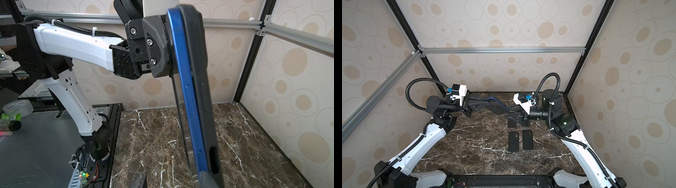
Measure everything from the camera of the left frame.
Question: Does the blue phone seen at (187, 94) lie left or right of the jaws? Tell me briefly.
Answer: Going by the photo, right.

Question: The black phone case seen at (201, 76) — how much sideways and how much up or down to line up (cm)? Answer in a sentence.
Answer: Go 1.8 centimetres right and 5.9 centimetres up.

Question: how far in front of the tool tip is the blue phone seen at (187, 94), along the approach
Report lengths in cm. Tell me briefly.
Answer: 1.7 centimetres ahead.

Question: Approach-axis distance from fingertips to the black phone case seen at (201, 76), please. Report lengths in cm. Tell me briefly.
Answer: Around 2.1 centimetres forward.

